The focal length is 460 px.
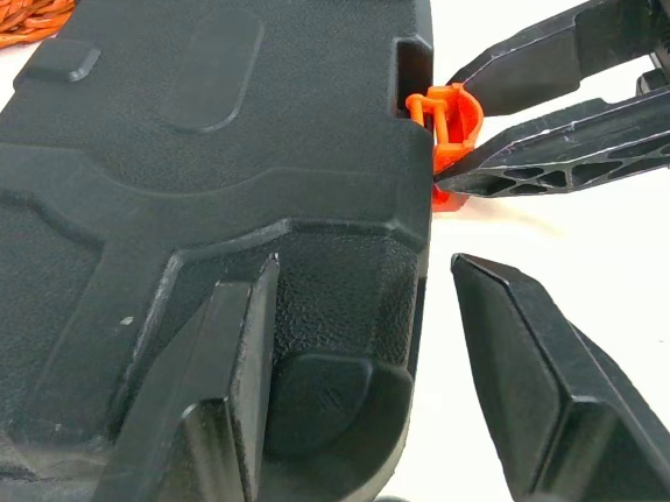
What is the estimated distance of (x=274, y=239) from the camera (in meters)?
0.111

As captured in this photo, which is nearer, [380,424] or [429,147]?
[380,424]

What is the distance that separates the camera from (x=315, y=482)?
8.6cm

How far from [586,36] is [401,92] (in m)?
0.062

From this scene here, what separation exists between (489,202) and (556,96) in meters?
0.044

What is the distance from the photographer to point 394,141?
4.99 inches

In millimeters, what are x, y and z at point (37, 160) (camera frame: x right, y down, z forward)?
(-83, -25, 125)

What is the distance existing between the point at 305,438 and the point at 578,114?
4.29 inches

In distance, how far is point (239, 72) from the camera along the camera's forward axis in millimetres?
143

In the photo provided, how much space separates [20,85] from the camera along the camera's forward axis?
0.145 metres

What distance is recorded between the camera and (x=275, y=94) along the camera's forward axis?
0.137 meters

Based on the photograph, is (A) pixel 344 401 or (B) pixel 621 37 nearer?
(A) pixel 344 401

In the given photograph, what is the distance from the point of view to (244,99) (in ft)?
0.448

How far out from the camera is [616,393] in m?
0.062

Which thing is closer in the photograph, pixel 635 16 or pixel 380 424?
pixel 380 424

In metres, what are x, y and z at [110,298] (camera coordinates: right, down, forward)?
(-0.050, 0.011, 0.101)

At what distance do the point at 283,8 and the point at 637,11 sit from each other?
11.3cm

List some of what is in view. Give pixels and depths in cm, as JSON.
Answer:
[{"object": "latch", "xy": [450, 124], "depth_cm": 15.5}]
